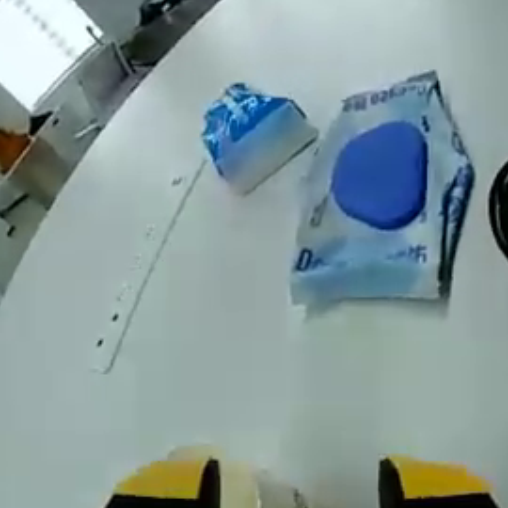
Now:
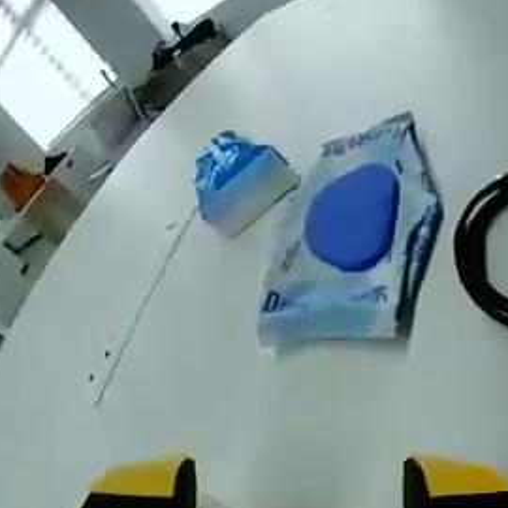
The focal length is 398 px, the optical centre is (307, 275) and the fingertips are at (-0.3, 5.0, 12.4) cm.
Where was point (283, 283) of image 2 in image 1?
[314, 240]
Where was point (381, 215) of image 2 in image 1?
[411, 173]
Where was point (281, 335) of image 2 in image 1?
[315, 294]
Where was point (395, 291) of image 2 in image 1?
[435, 251]
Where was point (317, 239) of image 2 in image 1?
[345, 196]
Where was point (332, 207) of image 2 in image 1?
[357, 164]
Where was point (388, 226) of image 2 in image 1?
[420, 185]
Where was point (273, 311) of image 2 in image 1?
[306, 269]
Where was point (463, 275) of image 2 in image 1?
[500, 238]
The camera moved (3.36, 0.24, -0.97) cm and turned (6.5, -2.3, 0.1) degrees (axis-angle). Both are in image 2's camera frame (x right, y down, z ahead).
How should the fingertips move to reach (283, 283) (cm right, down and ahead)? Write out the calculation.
Same point in image 1: (314, 240)
Lens distortion: small
With the camera's turn undone = (314, 240) rotated by (-6.5, 2.3, -0.1) degrees = (330, 285)
Shift in x = 330 - 283 = 47 px
Pixels from centre = 330 - 307 = 23 px
Depth = (focal length * move right - pixels from centre * move ahead) / shift = (398 * 3.36 - 23 * (-0.97)) / 47 = (1337.28 - (-22.31)) / 47 = 1359.59 / 47 = 28.9 cm
Right of the camera = (x - centre x) * depth / focal length = (283 - 307) * 28.9 / 398 = -1.7 cm
Down from the camera = (y - centre y) * depth / focal length = (283 - 275) * 28.9 / 398 = 0.6 cm
Offset = (right, down, depth) - fingertips = (-1.7, 0.6, 28.9) - (-0.3, 5.0, 12.4) = (-1.4, -4.4, 16.5) cm
Is that point where the fingertips would close? no
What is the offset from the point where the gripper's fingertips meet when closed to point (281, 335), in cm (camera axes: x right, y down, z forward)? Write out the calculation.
Same point in image 1: (315, 294)
Lens distortion: small
With the camera's turn undone = (315, 294) rotated by (-6.5, 2.3, -0.1) degrees = (331, 340)
Shift in x = 331 - 281 = 50 px
Pixels from centre = 331 - 307 = 24 px
Depth = (focal length * move right - pixels from centre * move ahead) / shift = (398 * 3.36 - 24 * (-0.97)) / 50 = (1337.28 - (-23.28)) / 50 = 1360.56 / 50 = 27.2 cm
Right of the camera = (x - centre x) * depth / focal length = (281 - 307) * 27.2 / 398 = -1.8 cm
Down from the camera = (y - centre y) * depth / focal length = (335 - 275) * 27.2 / 398 = 4.1 cm
Offset = (right, down, depth) - fingertips = (-1.8, 4.1, 27.2) - (-0.3, 5.0, 12.4) = (-1.5, -0.9, 14.8) cm
Is that point where the fingertips would close? no
